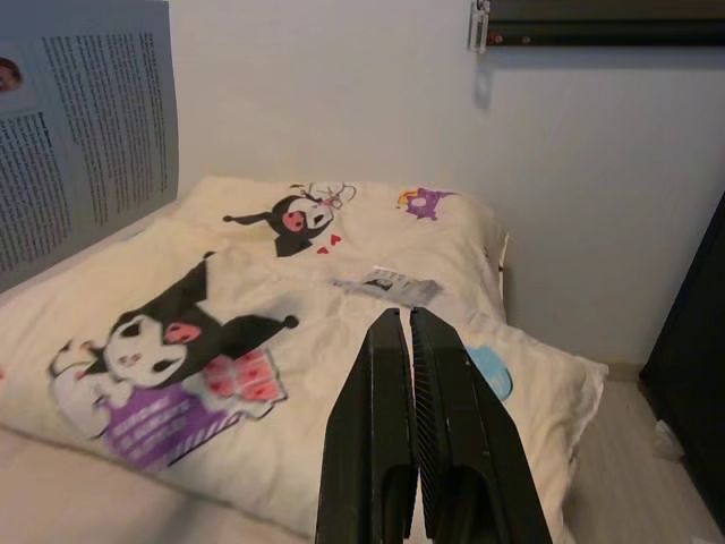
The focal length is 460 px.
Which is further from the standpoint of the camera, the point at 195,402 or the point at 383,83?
the point at 383,83

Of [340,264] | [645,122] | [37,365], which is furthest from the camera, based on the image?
[645,122]

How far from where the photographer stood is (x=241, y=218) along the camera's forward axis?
34.49 inches

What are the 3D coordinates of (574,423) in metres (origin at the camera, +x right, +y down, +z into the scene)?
(0.192, 0.139, 0.415)

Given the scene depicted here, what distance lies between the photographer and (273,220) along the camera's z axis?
2.803 feet

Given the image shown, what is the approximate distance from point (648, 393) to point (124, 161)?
3.985ft

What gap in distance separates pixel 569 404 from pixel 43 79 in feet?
1.494

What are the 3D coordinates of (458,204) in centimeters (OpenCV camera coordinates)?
(17.5, -11.7, 84.0)

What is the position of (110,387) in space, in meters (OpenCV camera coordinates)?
(-0.244, 0.114, 0.445)

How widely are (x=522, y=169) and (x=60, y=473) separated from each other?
0.878 metres

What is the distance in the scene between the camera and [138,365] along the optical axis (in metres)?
0.459

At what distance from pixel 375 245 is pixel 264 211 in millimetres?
242

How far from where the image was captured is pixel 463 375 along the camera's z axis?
0.270 feet

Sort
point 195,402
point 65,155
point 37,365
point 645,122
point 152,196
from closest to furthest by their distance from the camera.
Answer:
point 65,155 < point 152,196 < point 195,402 < point 37,365 < point 645,122

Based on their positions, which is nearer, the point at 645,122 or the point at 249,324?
the point at 249,324

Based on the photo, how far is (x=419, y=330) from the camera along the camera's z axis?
0.096 m

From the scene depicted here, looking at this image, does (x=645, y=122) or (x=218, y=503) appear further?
(x=645, y=122)

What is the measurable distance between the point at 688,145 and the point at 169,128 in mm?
931

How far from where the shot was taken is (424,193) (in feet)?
2.931

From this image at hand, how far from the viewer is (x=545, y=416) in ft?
1.302

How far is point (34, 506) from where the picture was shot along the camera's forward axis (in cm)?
43.7

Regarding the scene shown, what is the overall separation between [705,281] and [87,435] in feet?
3.457

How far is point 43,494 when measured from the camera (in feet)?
1.462
